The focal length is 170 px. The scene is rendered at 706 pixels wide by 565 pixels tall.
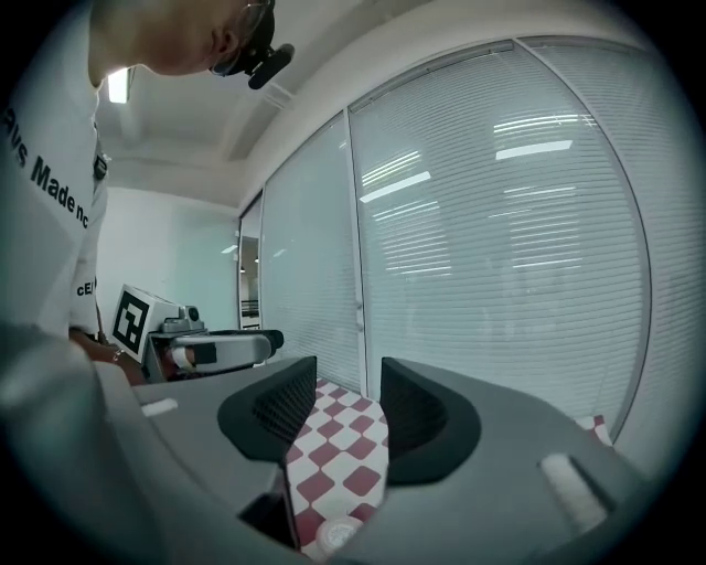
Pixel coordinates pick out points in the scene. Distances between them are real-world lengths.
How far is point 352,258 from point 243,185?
2450mm

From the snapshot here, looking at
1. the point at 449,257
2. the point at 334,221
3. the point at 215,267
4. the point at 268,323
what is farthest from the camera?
the point at 215,267

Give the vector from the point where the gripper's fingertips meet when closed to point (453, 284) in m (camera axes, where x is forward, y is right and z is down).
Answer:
(0.391, 0.350, -0.036)

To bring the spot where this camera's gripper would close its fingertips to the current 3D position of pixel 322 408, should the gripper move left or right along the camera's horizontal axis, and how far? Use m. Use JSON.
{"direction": "left", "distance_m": 0.102}

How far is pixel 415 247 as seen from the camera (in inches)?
23.03

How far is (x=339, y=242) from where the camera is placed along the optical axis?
31.72 inches

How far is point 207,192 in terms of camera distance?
5.986 ft

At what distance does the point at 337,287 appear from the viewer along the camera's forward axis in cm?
80.8

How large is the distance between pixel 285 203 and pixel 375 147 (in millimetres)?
799

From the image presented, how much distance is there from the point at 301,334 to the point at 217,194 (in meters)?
2.467

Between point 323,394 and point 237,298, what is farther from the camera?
point 237,298

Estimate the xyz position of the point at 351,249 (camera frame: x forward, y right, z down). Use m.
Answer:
(0.756, 0.009, -0.133)

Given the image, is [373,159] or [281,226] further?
[281,226]

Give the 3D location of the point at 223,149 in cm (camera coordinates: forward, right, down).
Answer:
(180.2, -192.2, -197.9)

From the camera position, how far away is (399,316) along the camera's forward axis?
2.022 feet

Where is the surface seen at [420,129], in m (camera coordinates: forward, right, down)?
(0.547, 0.309, -0.646)

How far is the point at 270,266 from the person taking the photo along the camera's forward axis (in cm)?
128.1

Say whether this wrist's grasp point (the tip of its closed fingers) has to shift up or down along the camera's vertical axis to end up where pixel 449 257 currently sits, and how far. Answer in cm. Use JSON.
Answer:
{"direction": "up", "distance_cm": 12.4}

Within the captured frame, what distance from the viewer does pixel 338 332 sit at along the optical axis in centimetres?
79.7

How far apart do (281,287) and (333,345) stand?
1.963 ft

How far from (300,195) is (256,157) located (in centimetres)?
165.6

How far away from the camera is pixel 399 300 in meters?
0.618

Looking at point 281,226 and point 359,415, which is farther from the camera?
point 281,226

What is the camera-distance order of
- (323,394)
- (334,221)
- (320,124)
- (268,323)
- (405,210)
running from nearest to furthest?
(405,210) < (323,394) < (334,221) < (320,124) < (268,323)

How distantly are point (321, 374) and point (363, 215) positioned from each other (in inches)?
34.28

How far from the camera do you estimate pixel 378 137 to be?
2.227 feet

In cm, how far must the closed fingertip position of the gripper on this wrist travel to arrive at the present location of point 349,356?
71.6
